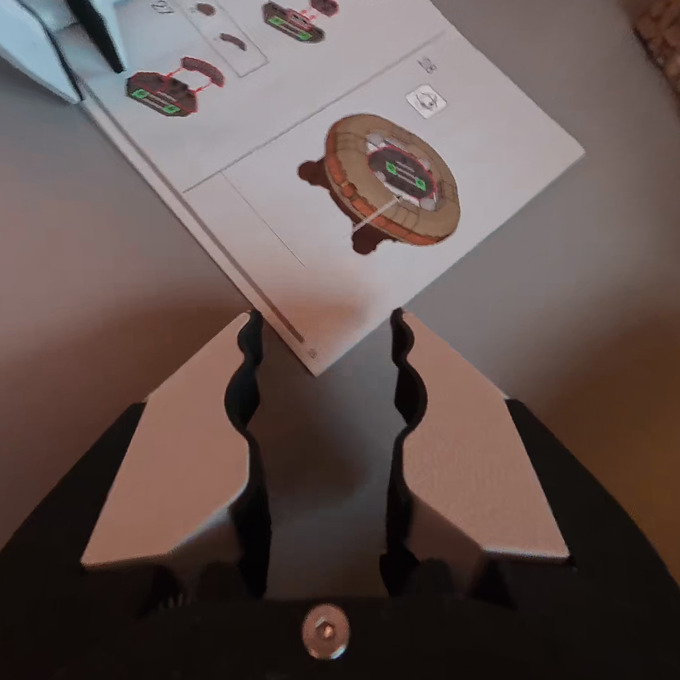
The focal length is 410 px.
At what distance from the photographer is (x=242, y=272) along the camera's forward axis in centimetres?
16.6

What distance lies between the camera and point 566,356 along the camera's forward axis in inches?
6.85

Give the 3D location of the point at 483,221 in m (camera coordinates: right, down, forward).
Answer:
(0.065, -0.054, 0.187)

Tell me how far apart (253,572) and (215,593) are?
9.2cm

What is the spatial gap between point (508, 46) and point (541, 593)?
0.256m

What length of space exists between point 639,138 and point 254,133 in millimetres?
193

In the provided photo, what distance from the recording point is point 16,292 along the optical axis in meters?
0.152

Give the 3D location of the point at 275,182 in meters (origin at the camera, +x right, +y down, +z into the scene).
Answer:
(-0.028, -0.068, 0.179)

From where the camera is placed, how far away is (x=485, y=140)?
0.200 meters

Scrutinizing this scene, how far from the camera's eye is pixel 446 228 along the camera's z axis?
0.602ft

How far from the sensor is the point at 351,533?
0.473 ft

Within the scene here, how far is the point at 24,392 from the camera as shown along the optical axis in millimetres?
143

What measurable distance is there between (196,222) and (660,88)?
25.3 centimetres

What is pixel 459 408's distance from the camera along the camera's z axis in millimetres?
90

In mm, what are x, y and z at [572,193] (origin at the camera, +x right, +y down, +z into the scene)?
(110, -69, 198)

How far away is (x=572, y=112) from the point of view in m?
0.212
